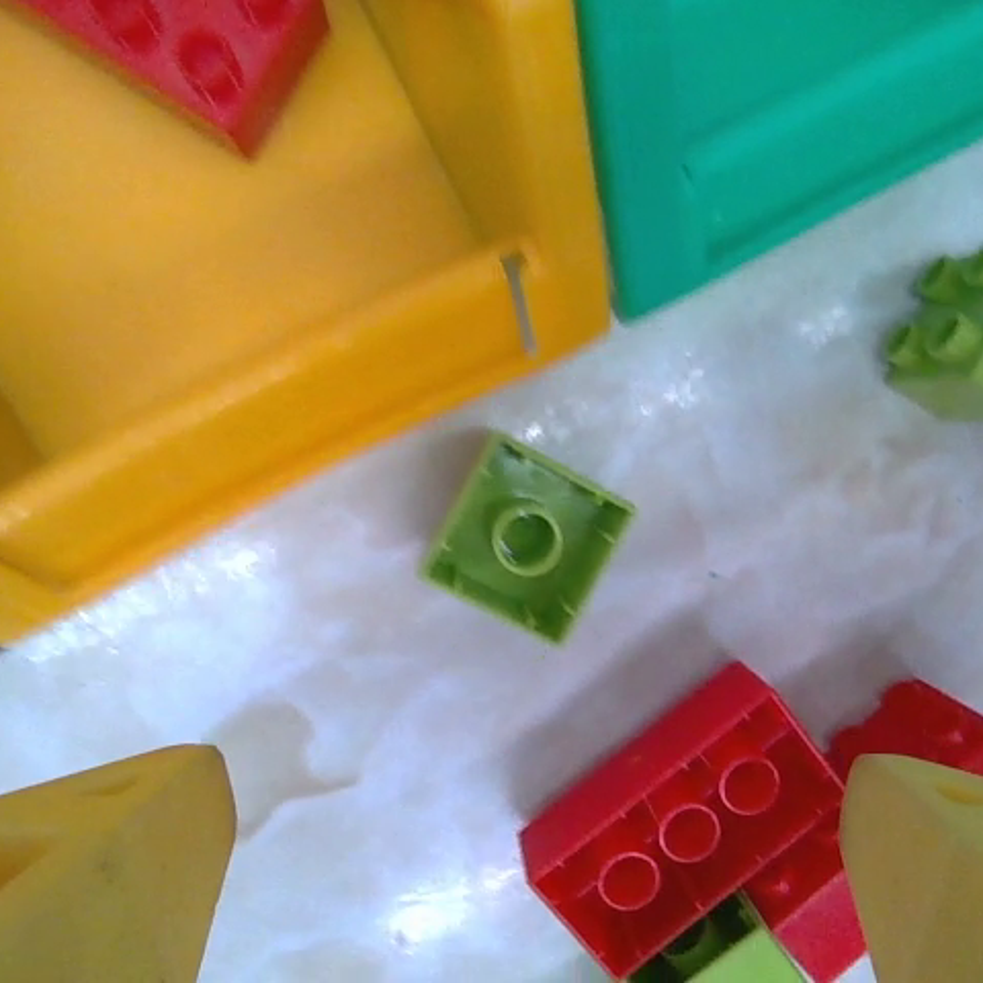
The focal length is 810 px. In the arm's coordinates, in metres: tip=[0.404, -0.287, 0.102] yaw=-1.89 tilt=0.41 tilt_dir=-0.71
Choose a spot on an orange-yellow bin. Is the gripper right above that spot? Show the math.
Orange-yellow bin: pixel (150, 322)
Going straight down, the gripper lands at: (473, 621)
Gap right in the picture ≈ -0.065 m
Gap up in the picture ≈ 0.063 m
Picture right, in the arm's axes = (cos(yaw), sin(yaw)) = (cos(-1.89), sin(-1.89)) = (-0.314, -0.949)
Picture up, in the arm's axes = (-sin(yaw), cos(yaw)) = (0.949, -0.314)
Move = gap right * picture right + gap up * picture up = -0.065 * (-0.314, -0.949) + 0.063 * (0.949, -0.314) = (0.080, 0.042) m
Target = tip + move = (0.404, -0.287) + (0.080, 0.042) = (0.484, -0.245) m
Distance to move = sqrt(0.080^2 + 0.042^2) = 0.090 m
Lined up (within 0.02 m)? 0.090 >= 0.02, so no
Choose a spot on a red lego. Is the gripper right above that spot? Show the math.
Red lego: pixel (224, 60)
Going straight down, the gripper lands at: (473, 621)
Gap right in the picture ≈ -0.047 m
Gap up in the picture ≈ 0.107 m
Picture right, in the arm's axes = (cos(yaw), sin(yaw)) = (cos(-1.89), sin(-1.89)) = (-0.314, -0.949)
Picture up, in the arm's axes = (-sin(yaw), cos(yaw)) = (0.949, -0.314)
Move = gap right * picture right + gap up * picture up = -0.047 * (-0.314, -0.949) + 0.107 * (0.949, -0.314) = (0.116, 0.011) m
Target = tip + move = (0.404, -0.287) + (0.116, 0.011) = (0.520, -0.276) m
Distance to move = sqrt(0.116^2 + 0.011^2) = 0.117 m
Lined up (within 0.02 m)? 0.117 >= 0.02, so no
